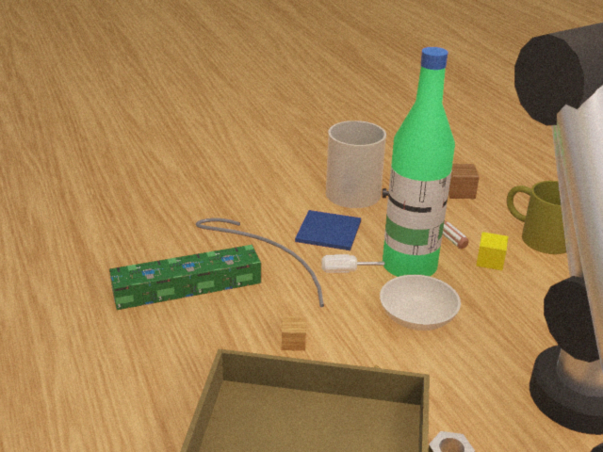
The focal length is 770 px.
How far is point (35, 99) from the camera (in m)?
1.49
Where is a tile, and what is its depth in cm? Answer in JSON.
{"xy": [328, 230], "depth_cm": 110.4}
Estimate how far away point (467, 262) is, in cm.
105.5
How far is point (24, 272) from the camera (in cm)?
101.4
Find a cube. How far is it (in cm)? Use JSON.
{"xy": [464, 182], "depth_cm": 118.4}
